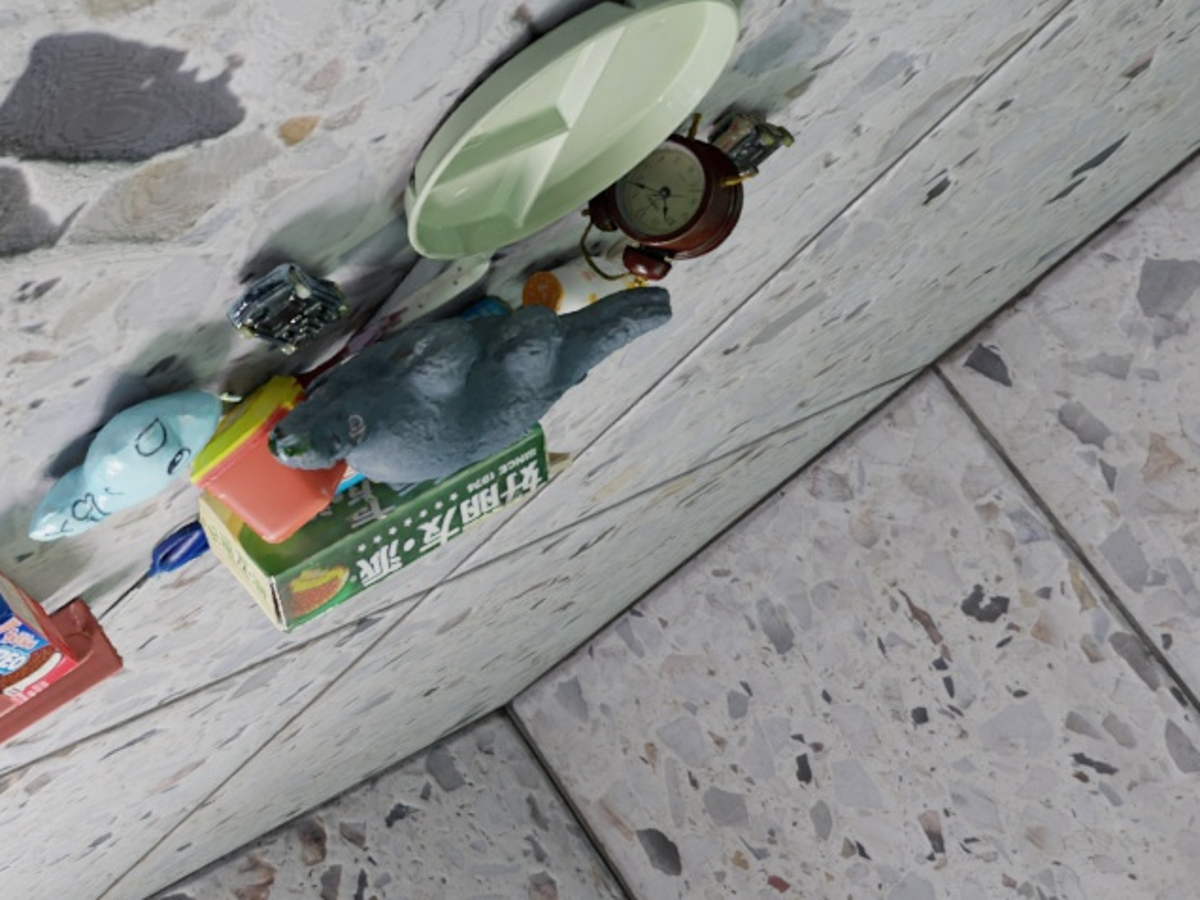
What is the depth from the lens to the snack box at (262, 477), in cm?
111.2
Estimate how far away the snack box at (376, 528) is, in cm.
127.4
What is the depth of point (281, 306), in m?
0.978
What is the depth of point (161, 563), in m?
1.365
